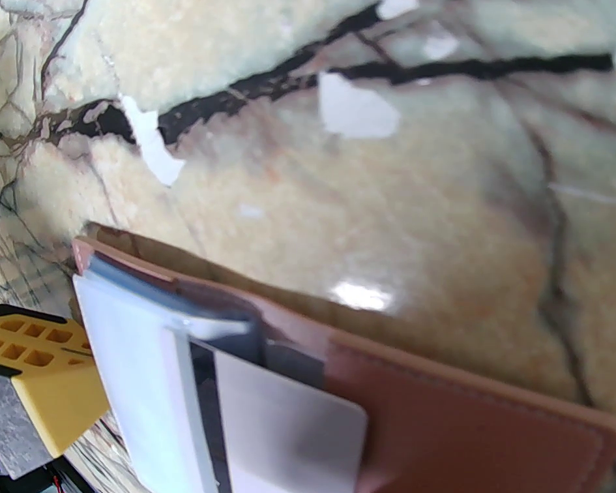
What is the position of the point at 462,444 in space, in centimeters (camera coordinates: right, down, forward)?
(2.8, 3.5, 6.9)

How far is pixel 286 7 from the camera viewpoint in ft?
0.233

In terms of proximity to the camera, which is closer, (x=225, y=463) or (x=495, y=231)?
(x=495, y=231)

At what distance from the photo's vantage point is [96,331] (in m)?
0.119

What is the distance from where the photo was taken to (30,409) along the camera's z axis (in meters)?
0.117

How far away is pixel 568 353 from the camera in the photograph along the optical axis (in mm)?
59

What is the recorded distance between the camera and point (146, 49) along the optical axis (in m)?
0.095

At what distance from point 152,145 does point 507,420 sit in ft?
0.323

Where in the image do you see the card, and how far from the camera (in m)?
(294, 436), 0.088 m

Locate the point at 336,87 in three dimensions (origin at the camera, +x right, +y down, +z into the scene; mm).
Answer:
(5, -27, 71)

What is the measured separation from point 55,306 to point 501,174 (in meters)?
0.195

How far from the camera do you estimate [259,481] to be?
10.0cm

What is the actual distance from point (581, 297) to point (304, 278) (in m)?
0.052

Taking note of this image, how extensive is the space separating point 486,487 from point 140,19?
131 millimetres

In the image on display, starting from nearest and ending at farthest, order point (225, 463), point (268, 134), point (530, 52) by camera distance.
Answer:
point (530, 52) < point (268, 134) < point (225, 463)

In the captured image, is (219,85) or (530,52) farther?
(219,85)

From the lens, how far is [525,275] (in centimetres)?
6.1

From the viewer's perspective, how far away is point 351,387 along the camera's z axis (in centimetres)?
7.9
